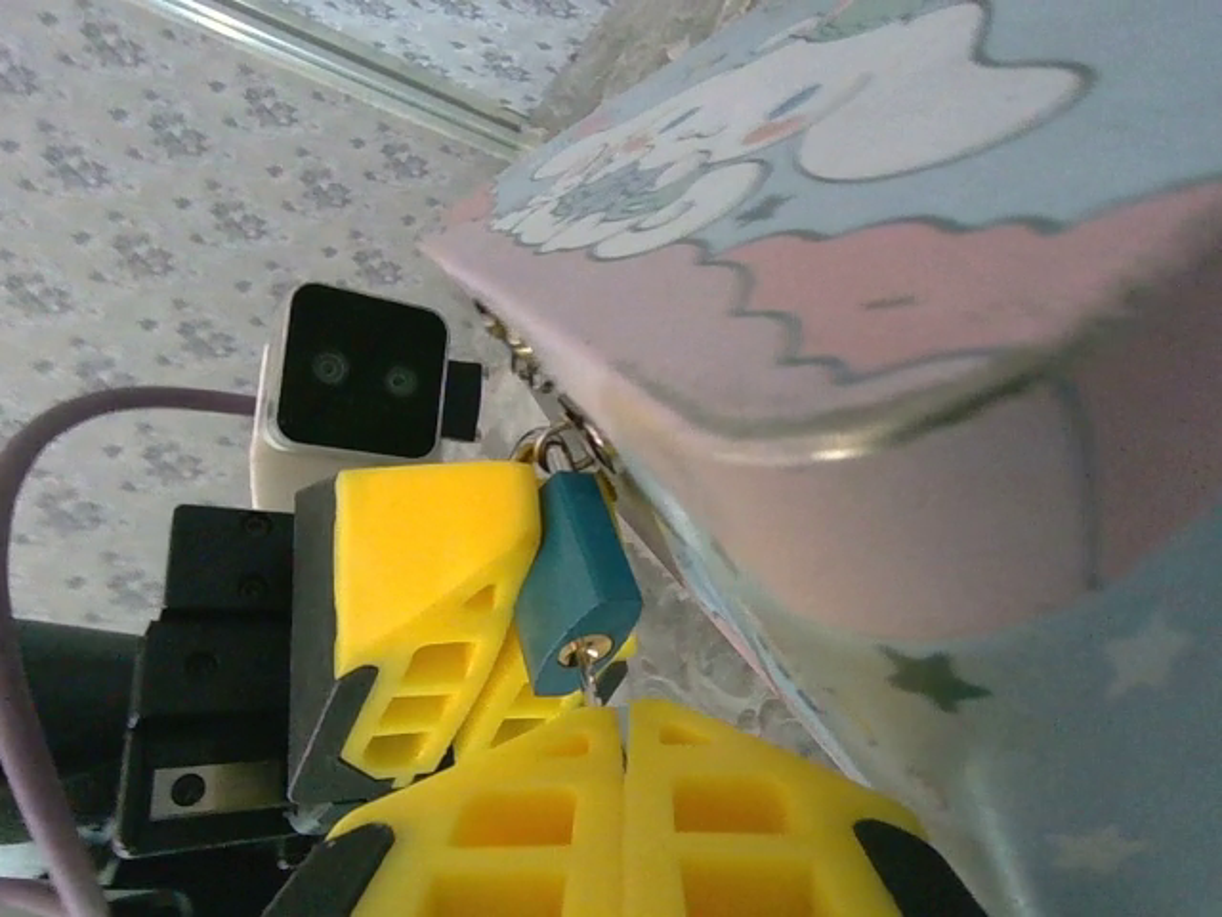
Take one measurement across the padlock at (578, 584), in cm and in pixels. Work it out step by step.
Physical size: about 3.3 cm
Endpoints: (575, 689), (583, 472)
Size in the image = sqrt((583 - 575)^2 + (689 - 472)^2) = 217 px
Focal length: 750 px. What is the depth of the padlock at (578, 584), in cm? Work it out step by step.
Distance from the camera = focal length * physical size / size in the image = 750 * 3.3 / 217 = 11.4 cm
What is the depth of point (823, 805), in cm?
6.6
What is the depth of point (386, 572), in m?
0.114
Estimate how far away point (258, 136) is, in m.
0.703
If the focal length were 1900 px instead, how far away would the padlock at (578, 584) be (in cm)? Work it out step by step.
Distance from the camera = focal length * physical size / size in the image = 1900 * 3.3 / 217 = 28.9 cm
